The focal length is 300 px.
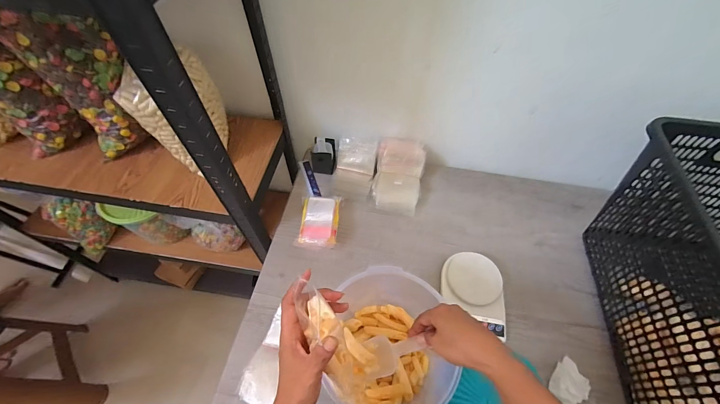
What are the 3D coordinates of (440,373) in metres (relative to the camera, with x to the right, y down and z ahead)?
(0.141, 0.300, 0.530)

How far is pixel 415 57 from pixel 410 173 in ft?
0.88

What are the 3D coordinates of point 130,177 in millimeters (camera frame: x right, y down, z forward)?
(-528, -56, 698)

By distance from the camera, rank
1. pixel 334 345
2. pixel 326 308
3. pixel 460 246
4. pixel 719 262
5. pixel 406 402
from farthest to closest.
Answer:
pixel 460 246
pixel 406 402
pixel 719 262
pixel 326 308
pixel 334 345

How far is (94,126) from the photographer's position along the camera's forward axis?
26.04 inches

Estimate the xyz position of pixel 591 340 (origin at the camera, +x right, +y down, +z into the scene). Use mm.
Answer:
(463, 277, 608)

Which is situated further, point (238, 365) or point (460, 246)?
point (460, 246)

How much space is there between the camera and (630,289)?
0.54 meters

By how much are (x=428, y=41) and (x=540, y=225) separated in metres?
0.50

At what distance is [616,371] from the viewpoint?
0.58 metres

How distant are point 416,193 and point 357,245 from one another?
0.20 metres

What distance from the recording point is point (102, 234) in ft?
3.10

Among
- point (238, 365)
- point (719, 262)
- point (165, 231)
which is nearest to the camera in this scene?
point (719, 262)

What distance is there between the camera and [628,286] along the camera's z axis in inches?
21.77

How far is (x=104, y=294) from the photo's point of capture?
1.60 m

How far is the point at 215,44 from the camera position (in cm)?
66.2

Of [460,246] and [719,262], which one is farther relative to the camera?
[460,246]

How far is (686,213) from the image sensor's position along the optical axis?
45.7 cm

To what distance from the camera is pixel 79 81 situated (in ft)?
1.91

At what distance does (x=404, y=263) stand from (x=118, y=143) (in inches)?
27.74

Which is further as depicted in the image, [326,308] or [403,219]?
[403,219]

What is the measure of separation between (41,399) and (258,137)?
112.0 cm

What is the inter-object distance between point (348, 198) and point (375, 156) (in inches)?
5.22
